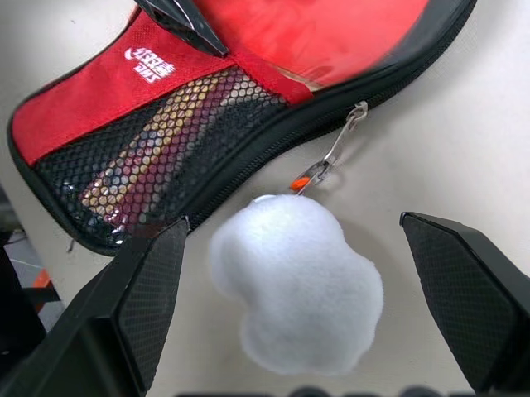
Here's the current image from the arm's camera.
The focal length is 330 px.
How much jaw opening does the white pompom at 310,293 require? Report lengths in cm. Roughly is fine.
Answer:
6 centimeters.
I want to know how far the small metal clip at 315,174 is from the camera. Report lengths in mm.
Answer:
147 millimeters.
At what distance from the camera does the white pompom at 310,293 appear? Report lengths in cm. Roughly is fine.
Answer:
9 centimeters.
